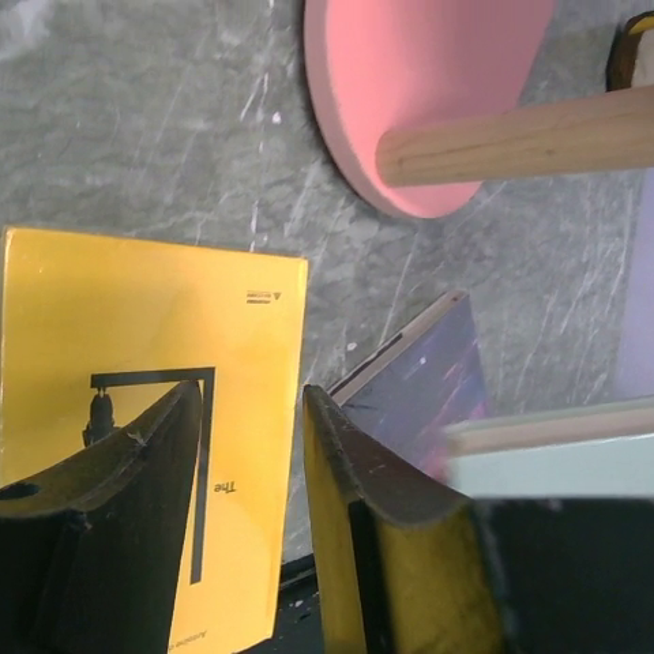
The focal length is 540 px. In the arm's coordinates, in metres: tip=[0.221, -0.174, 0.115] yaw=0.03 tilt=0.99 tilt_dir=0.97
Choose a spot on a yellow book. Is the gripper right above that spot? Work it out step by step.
Yellow book: at (111, 319)
Where the gripper would land: (107, 349)
Gap right in the picture ~ 0.001 m
Gap up in the picture ~ 0.012 m
Picture right, in the arm's axes = (cos(yaw), sin(yaw)) = (cos(0.03), sin(0.03)) = (1.000, 0.030)
Picture up, in the arm's axes = (-sin(yaw), cos(yaw)) = (-0.030, 1.000)
Move = gap right * picture right + gap up * picture up = 0.001 * (1.000, 0.030) + 0.012 * (-0.030, 1.000) = (0.001, 0.012) m
Target = tip + move = (0.221, -0.174) + (0.001, 0.012) = (0.222, -0.162) m
Distance to move = sqrt(0.001**2 + 0.012**2) = 0.012 m
Lined up (within 0.02 m)? 0.012 < 0.02, so yes
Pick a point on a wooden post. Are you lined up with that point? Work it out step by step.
Wooden post: at (649, 126)
Where the gripper would land: (107, 349)
Gap right in the picture ~ 0.141 m
Gap up in the picture ~ 0.086 m
Picture right, in the arm's axes = (cos(yaw), sin(yaw)) = (cos(0.03), sin(0.03)) = (1.000, 0.030)
Picture up, in the arm's axes = (-sin(yaw), cos(yaw)) = (-0.030, 1.000)
Move = gap right * picture right + gap up * picture up = 0.141 * (1.000, 0.030) + 0.086 * (-0.030, 1.000) = (0.138, 0.090) m
Target = tip + move = (0.221, -0.174) + (0.138, 0.090) = (0.359, -0.084) m
Distance to move = sqrt(0.138**2 + 0.090**2) = 0.165 m
Lined up (within 0.02 m)? 0.165 >= 0.02, so no
